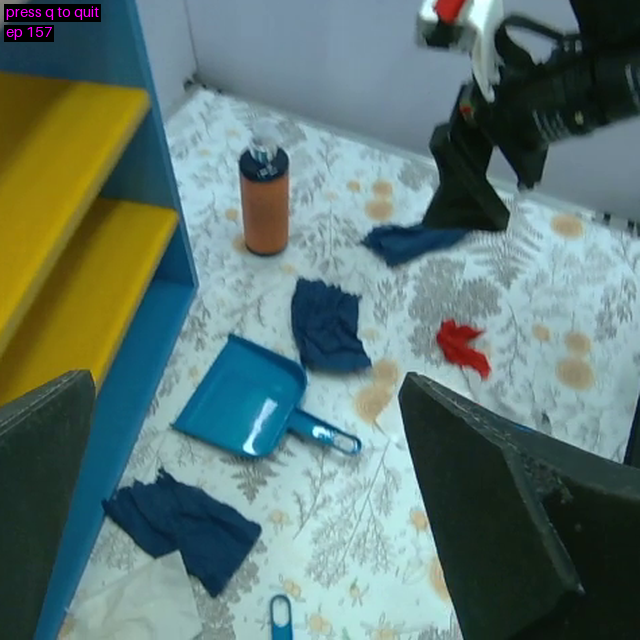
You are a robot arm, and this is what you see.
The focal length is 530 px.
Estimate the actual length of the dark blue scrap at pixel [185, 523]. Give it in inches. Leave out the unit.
5.2
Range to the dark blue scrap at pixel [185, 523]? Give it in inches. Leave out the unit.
19.3
